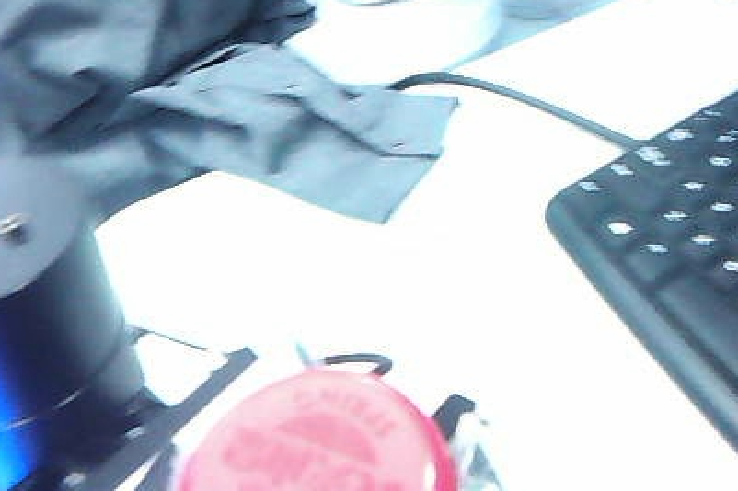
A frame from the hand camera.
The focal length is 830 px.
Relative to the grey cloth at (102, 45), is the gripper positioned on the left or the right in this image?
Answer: right
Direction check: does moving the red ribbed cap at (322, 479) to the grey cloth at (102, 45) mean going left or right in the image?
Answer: left
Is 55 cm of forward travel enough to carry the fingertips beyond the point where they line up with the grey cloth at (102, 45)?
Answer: yes
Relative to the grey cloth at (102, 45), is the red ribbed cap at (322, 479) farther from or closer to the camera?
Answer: closer
